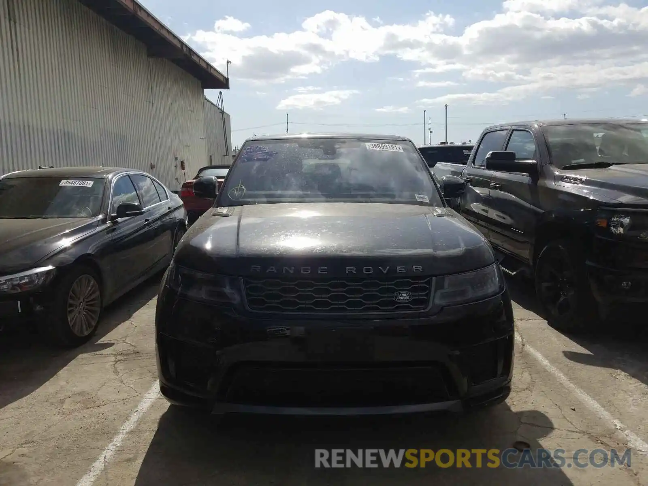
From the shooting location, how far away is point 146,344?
15.3ft

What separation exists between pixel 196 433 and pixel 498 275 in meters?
1.93

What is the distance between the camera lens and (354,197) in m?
3.74

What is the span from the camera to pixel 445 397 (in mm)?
2510

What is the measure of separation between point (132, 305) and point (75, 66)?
9353mm

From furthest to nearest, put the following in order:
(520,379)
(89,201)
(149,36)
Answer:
(149,36) > (89,201) > (520,379)

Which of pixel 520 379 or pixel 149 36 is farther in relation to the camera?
pixel 149 36

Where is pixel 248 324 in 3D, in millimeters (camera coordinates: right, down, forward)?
(-356, 381, 2502)

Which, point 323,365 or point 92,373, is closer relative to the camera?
point 323,365

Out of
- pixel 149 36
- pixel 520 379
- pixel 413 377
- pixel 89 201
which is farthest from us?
pixel 149 36

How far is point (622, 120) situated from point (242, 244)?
4.87m

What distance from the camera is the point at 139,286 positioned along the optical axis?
6.89m

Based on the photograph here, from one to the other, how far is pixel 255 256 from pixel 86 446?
1.50 metres

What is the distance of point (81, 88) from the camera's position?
1312cm

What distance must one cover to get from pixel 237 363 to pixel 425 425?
4.17 ft

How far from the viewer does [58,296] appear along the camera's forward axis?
424 centimetres

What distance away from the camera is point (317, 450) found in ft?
9.45

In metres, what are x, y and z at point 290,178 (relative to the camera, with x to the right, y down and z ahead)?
(-0.24, -0.47, 3.93)

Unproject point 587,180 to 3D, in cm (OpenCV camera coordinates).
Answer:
(226, -54, 457)

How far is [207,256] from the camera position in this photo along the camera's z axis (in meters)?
2.76

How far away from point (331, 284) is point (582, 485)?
1554mm

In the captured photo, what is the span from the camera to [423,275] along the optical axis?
261cm
